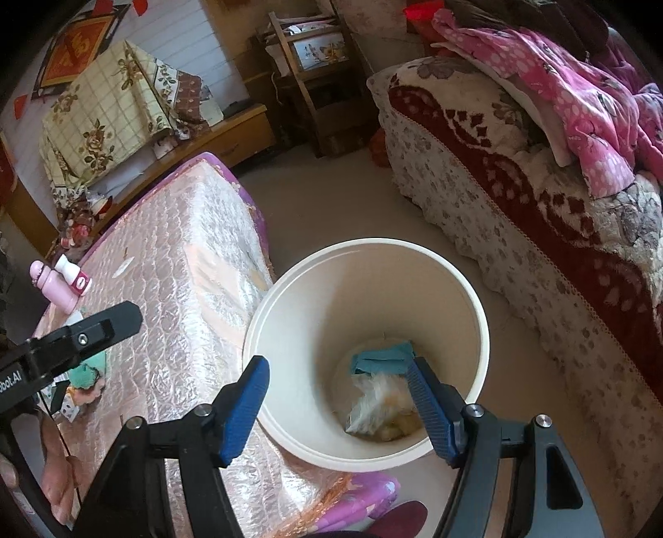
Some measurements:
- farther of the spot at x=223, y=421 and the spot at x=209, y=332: the spot at x=209, y=332
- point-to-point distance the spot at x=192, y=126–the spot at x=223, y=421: 161.9 centimetres
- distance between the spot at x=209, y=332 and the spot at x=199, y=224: 19.9 centimetres
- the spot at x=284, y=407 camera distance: 27.5 centimetres
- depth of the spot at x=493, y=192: 35.7 centimetres
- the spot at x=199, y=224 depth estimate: 33.4 centimetres
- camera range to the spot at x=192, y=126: 106.7 centimetres
